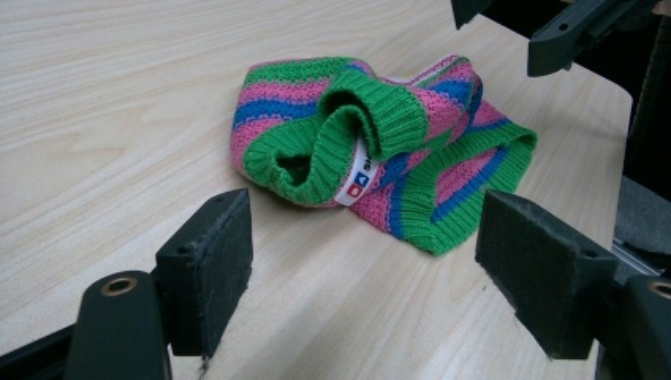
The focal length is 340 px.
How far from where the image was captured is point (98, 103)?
0.187 metres

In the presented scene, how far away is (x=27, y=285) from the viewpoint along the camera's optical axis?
0.405 feet

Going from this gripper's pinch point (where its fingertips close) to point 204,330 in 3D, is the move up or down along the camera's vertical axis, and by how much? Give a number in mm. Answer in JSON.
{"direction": "down", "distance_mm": 22}

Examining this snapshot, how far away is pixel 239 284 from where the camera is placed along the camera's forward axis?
0.095 m

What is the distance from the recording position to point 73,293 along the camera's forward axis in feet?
0.411

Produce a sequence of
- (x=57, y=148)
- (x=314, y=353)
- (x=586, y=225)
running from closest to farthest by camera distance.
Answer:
(x=314, y=353)
(x=57, y=148)
(x=586, y=225)

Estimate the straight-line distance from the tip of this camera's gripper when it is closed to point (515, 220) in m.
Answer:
0.050

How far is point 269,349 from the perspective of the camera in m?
0.129

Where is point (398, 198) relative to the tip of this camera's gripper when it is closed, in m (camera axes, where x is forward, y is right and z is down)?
(0.067, 0.023, -0.003)

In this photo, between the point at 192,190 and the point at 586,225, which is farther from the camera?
the point at 586,225

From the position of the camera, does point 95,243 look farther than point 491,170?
No

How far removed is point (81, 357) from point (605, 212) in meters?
0.287

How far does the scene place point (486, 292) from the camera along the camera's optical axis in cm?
16.9

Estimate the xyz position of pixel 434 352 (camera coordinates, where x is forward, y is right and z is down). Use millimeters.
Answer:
(143, 41, 68)

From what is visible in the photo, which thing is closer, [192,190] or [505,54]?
[192,190]

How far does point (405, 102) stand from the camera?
5.90 inches

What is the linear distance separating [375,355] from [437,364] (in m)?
0.027

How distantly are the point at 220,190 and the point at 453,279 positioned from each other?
12.3 cm

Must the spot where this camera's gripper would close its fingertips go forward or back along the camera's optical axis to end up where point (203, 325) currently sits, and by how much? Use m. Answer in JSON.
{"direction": "back", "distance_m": 0.041}

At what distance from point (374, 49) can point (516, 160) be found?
154mm

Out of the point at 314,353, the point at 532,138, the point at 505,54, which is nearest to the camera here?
the point at 314,353

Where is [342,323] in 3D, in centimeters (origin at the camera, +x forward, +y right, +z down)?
(14.2, 0.3, 5.5)

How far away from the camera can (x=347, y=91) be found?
0.152 m

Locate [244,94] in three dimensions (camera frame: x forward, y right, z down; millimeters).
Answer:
(185, -49, -52)

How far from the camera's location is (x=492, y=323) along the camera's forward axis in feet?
0.519

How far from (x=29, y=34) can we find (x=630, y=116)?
526 millimetres

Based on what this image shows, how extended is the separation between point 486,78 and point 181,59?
26.4 centimetres
